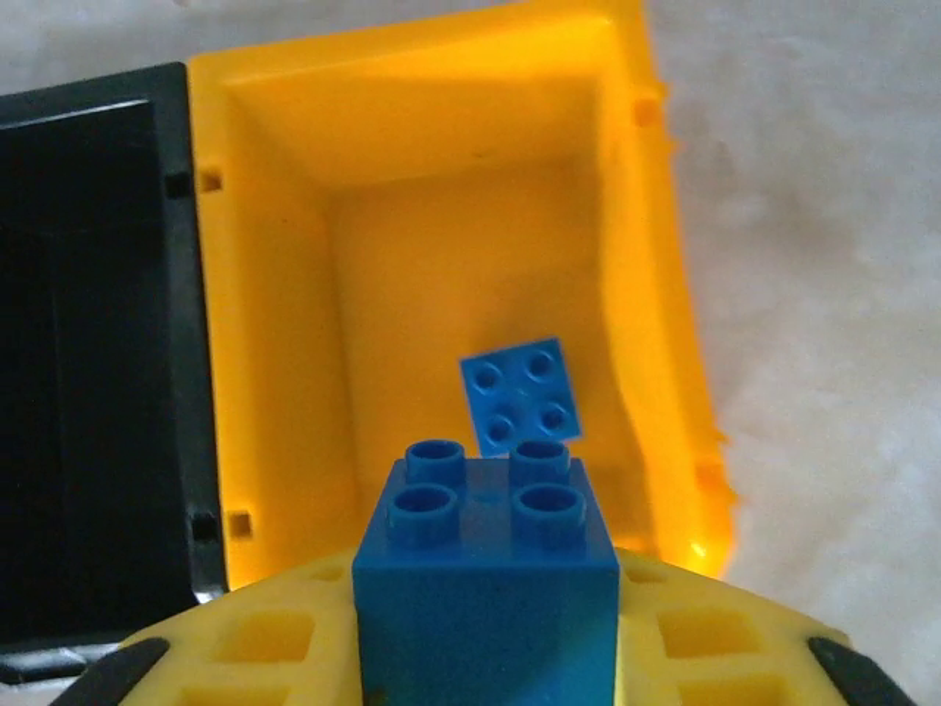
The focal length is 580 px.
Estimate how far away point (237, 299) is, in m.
0.148
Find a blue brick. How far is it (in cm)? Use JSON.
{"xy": [485, 569], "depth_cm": 6.1}
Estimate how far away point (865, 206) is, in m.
0.209
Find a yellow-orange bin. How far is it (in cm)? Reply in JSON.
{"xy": [435, 191], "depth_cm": 22.3}
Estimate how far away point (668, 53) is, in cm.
22.0
